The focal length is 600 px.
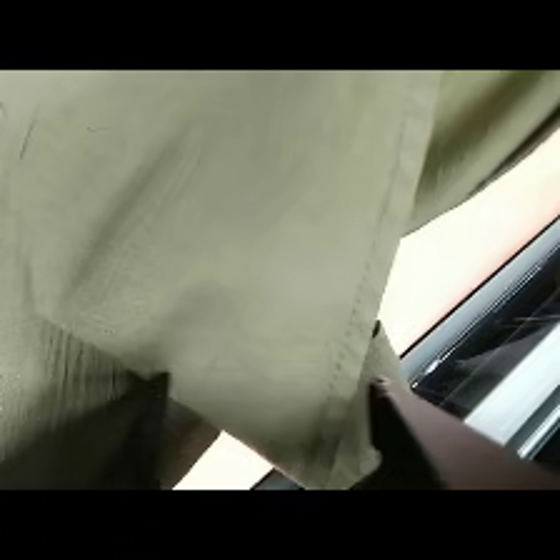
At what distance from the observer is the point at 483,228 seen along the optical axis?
0.292m

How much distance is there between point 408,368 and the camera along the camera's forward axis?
0.265 meters

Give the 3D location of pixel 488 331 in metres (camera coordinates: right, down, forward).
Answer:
(0.109, 0.020, 0.287)

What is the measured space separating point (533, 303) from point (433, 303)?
6.2 cm

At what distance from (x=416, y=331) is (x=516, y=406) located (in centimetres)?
6.9

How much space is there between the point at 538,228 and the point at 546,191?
2.1 centimetres

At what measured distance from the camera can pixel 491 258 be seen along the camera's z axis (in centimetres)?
29.2

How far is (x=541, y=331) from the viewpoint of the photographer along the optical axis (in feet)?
0.978

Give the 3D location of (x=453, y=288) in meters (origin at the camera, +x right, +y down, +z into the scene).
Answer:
(0.090, -0.001, 0.281)

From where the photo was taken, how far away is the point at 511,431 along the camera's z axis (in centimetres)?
28.9

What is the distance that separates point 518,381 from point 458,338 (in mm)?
41

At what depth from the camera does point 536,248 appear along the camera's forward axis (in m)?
0.305

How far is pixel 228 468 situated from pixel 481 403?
12.8cm

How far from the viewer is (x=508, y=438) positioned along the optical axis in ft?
0.943

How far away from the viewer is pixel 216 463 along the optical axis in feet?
0.737

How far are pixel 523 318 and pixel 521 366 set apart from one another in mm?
24

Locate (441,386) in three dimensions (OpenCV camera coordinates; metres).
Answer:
(0.082, 0.044, 0.272)

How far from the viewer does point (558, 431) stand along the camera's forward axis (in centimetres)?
29.8
